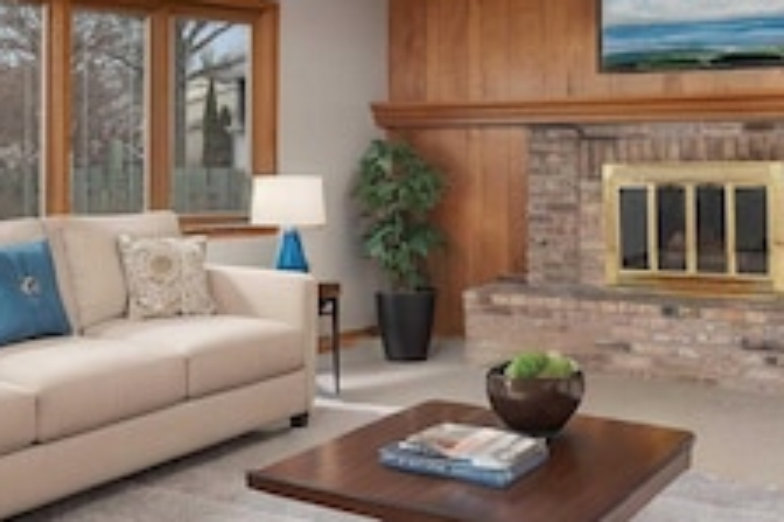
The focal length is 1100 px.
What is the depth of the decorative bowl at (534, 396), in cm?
295.5
